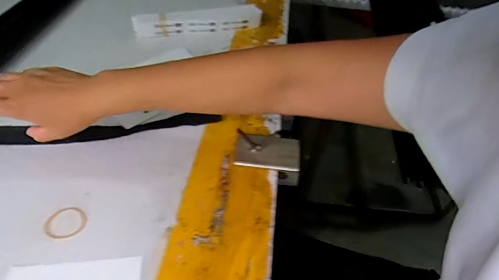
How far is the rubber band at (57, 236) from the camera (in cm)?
36.0
